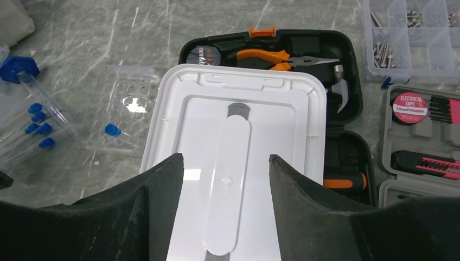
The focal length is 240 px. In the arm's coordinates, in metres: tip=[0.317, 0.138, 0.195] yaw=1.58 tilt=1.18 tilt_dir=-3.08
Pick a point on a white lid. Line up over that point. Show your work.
White lid: pixel (239, 163)
Spot straight below the gripper: (245, 180)
Offset right in the image ~ -0.008 m
Offset up in the image ~ 0.021 m
Image right, in the arm's axes = (cos(yaw), sin(yaw)) = (cos(1.58), sin(1.58)) = (-0.009, 1.000)
Image up, in the arm's axes = (-sin(yaw), cos(yaw)) = (-1.000, -0.009)
Move = offset right * image right + offset up * image up = -0.008 * (-0.009, 1.000) + 0.021 * (-1.000, -0.009) = (-0.021, -0.008) m
Goal = tip + move = (0.317, 0.138) + (-0.021, -0.008) = (0.296, 0.130) m
Distance to move = sqrt((-0.021)**2 + (-0.008)**2) = 0.022 m
Lined up already (within 0.02 m)? 0.022 >= 0.02, so no
